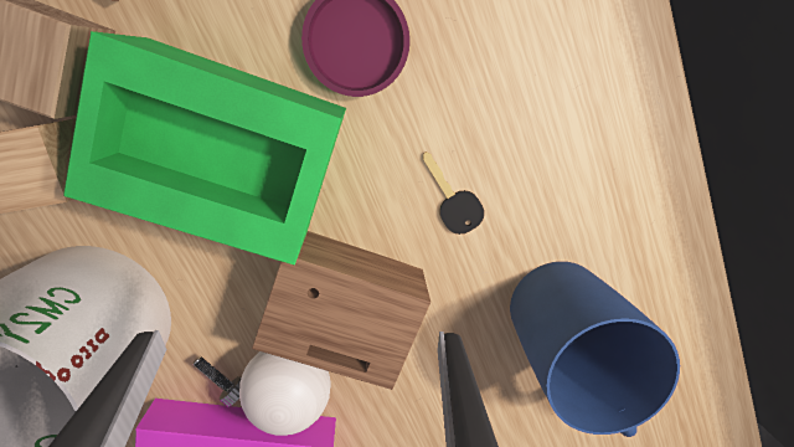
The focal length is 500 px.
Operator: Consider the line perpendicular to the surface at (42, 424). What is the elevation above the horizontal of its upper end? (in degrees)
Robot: Approximately 1°
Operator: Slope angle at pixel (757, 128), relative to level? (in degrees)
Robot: Approximately 90°
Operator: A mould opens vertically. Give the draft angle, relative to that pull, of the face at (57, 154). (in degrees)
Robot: Approximately 0°
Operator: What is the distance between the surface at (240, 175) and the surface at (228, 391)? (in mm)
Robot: Approximately 153 mm
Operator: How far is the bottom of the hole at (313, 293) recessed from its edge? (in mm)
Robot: Approximately 7 mm
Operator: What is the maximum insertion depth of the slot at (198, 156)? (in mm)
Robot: Approximately 29 mm
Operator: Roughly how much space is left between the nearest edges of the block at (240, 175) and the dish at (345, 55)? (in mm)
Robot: Approximately 7 mm
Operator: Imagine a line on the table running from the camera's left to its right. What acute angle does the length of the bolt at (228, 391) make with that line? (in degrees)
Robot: Approximately 49°
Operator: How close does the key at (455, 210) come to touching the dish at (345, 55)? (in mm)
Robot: Approximately 46 mm
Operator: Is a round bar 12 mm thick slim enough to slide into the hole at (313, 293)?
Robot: No
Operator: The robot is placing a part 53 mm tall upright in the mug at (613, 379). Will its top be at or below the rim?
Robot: Yes
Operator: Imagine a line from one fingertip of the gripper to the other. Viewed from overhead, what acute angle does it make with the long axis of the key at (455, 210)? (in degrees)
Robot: Approximately 57°
